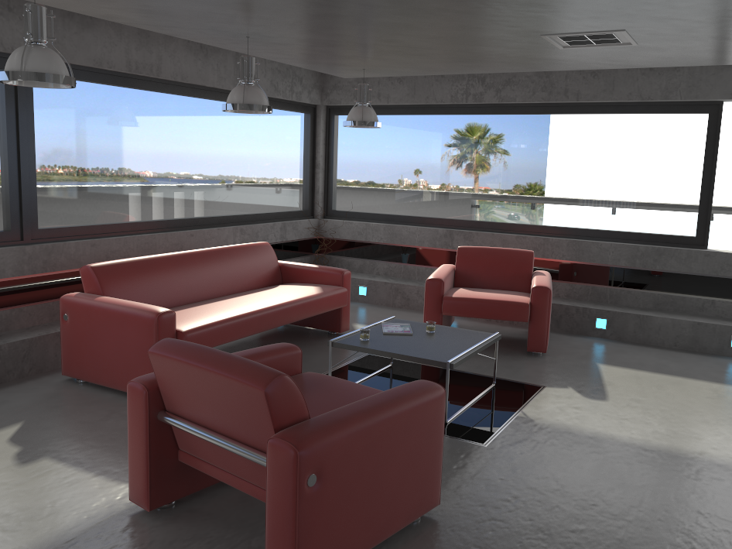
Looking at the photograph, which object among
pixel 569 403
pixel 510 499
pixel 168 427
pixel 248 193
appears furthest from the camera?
pixel 248 193

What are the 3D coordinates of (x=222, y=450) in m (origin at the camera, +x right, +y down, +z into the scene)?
(-0.64, 0.78, 3.07)

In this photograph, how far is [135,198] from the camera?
6.64 metres

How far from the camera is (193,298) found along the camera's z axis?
5974 millimetres

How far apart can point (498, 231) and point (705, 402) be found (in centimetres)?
339

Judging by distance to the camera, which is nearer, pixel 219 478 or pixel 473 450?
pixel 219 478

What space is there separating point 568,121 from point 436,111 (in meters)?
1.59

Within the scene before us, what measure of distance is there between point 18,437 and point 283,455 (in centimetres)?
240

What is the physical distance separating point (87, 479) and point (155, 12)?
2917 mm

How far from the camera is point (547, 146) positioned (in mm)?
7796

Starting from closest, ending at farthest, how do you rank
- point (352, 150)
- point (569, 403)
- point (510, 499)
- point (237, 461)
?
point (237, 461) → point (510, 499) → point (569, 403) → point (352, 150)

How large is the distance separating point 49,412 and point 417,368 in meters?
2.85

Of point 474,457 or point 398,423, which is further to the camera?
point 474,457

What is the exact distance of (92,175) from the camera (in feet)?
20.3

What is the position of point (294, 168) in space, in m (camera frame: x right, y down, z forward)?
(-0.92, -1.37, 8.86)

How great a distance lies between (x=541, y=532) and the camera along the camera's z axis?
3.29 metres

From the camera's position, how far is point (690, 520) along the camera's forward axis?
3448 mm

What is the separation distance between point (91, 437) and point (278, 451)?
2.10 metres

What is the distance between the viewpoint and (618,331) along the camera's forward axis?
23.3ft

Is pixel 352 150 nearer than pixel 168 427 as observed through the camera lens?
No

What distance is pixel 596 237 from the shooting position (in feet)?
24.9

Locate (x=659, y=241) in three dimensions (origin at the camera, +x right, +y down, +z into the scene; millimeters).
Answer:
(3124, -354, 7285)

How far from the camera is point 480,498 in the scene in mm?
3609
